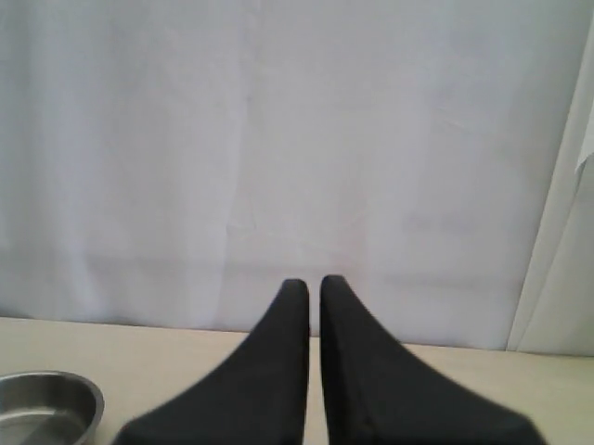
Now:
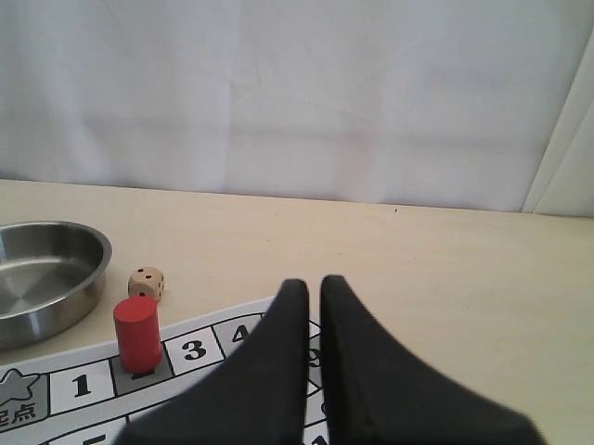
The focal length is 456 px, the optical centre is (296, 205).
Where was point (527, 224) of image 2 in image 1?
[512, 363]
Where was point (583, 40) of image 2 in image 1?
[542, 194]
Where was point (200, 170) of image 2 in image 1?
[195, 307]
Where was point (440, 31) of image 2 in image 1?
[414, 185]
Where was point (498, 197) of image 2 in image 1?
[482, 334]
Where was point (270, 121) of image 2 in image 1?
[263, 262]
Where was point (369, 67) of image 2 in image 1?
[353, 214]
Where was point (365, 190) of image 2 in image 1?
hidden
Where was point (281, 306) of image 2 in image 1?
on the gripper
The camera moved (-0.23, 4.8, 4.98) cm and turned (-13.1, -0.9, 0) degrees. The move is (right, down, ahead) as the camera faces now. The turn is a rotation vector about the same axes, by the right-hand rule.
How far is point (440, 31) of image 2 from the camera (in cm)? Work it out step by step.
Same point in image 1: (414, 185)
Lens distortion: small
Corrected for the turn = (414, 185) rotated by (13.1, 0.9, 0) degrees = (426, 77)
Shift in y = 77 - 31 = 46 px
Pixels from centre = 77 - 205 = -128 px
Depth = (focal length × move down - pixels from centre × move ahead) / shift = (456 × 4.8 - (-128) × 4.98) / 46 = (2188.8 - (-637.44)) / 46 = 2826.24 / 46 = 61.4 cm
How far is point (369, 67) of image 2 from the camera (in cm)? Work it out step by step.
Same point in image 1: (353, 214)
Lens distortion: small
Corrected for the turn = (353, 214) rotated by (13.1, 0.9, 0) degrees = (362, 108)
Shift in y = 108 - 67 = 41 px
Pixels from centre = 108 - 205 = -97 px
Depth = (focal length × move down - pixels from centre × move ahead) / shift = (456 × 4.8 - (-97) × 4.98) / 41 = (2188.8 - (-483.06)) / 41 = 2671.86 / 41 = 65.2 cm
